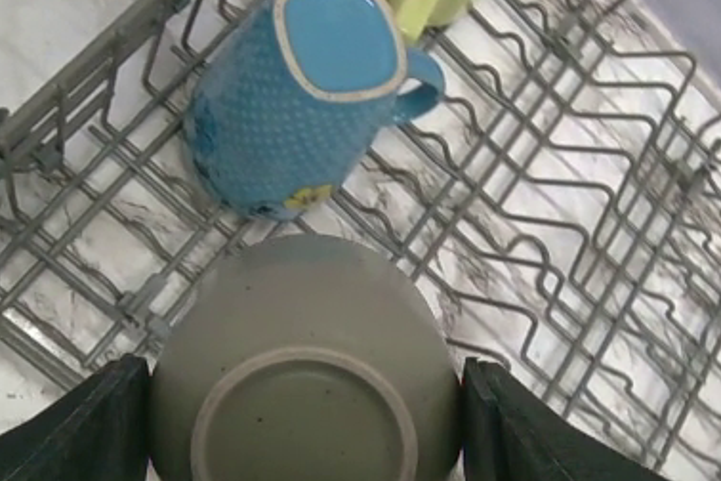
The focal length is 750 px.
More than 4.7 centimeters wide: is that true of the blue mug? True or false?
true
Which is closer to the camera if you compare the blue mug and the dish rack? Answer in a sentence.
Comparing the blue mug and the dish rack, the smaller distance from the camera belongs to the blue mug.
